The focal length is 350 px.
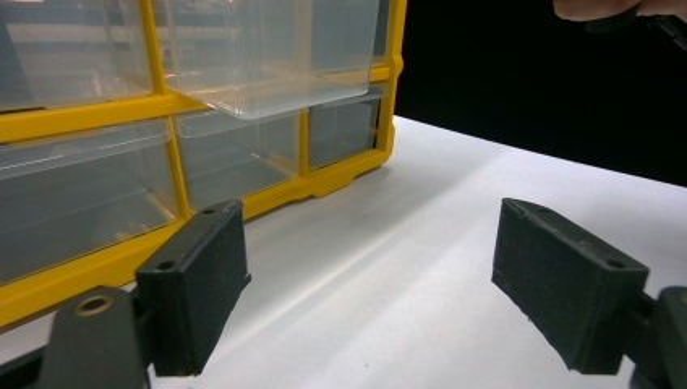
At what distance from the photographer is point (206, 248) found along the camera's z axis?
0.077 meters

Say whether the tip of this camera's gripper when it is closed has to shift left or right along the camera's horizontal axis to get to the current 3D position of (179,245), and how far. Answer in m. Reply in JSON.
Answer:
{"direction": "left", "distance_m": 0.045}

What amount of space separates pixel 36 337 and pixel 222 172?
15.3 cm

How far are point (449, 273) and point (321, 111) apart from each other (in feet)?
0.625

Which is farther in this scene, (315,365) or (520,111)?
(520,111)

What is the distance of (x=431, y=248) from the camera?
304mm

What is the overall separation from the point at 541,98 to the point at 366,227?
3.014ft

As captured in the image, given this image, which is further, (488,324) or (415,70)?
(415,70)

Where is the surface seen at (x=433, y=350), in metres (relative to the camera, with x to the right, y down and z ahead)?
(0.054, 0.094, 0.211)

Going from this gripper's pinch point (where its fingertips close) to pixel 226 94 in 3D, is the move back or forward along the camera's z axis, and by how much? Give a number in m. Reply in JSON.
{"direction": "forward", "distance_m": 0.083}

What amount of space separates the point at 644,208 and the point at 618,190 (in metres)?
0.046

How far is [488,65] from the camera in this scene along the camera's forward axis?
1.056 meters

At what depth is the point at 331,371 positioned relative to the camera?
0.194m

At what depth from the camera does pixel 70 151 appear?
19.9 centimetres

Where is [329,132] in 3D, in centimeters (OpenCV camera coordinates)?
(-1.5, -6.5, 36.5)

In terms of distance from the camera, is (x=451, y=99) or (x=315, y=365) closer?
(x=315, y=365)

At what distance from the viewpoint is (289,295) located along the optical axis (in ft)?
0.796

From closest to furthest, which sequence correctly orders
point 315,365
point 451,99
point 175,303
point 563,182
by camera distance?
point 175,303 → point 315,365 → point 563,182 → point 451,99

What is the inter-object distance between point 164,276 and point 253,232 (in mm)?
241

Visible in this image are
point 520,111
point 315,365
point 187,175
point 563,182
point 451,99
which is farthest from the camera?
point 451,99

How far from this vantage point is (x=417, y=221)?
1.120 feet

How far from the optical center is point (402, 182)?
1.365 ft

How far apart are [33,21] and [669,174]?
1.233 meters

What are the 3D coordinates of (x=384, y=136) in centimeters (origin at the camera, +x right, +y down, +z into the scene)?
(5.0, -7.0, 42.6)

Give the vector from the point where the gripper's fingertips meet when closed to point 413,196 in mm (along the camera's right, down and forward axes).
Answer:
(67, -5, 272)

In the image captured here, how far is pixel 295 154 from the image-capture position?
0.340m

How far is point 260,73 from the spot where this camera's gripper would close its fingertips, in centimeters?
11.5
